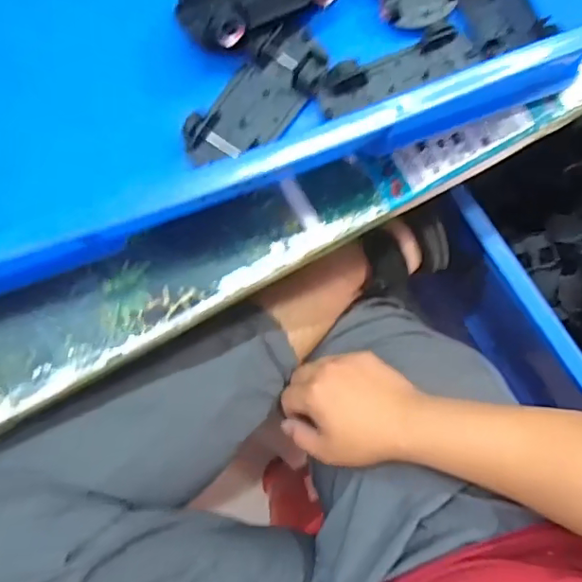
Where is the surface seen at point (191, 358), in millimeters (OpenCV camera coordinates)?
(-81, 57, 473)

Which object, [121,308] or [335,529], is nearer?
[121,308]

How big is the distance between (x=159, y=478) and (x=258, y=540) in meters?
0.12

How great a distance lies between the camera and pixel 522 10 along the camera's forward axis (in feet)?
1.31

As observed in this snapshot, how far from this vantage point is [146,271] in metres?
0.40

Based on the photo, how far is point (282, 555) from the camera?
47.8 centimetres

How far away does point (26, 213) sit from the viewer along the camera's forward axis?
1.803 feet

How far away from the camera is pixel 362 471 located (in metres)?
0.47

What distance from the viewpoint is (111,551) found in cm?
40.5

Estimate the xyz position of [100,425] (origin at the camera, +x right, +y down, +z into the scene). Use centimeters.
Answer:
(-14.1, 10.2, 43.5)

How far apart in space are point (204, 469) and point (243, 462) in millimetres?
635

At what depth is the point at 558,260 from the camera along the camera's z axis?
0.56 metres

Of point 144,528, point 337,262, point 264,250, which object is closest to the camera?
point 264,250

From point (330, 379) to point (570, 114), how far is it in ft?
0.96

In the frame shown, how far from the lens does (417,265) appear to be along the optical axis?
0.54 m

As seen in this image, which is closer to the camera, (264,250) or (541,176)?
(264,250)

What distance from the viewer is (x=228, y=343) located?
1.583ft

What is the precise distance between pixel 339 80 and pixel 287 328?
226 mm

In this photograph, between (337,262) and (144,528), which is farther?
(337,262)

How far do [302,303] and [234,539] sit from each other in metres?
0.21

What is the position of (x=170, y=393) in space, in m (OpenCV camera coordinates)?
(-0.091, 0.080, 0.444)

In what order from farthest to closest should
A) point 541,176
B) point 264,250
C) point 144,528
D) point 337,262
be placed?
point 541,176 > point 337,262 > point 144,528 > point 264,250

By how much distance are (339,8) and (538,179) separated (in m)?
0.43
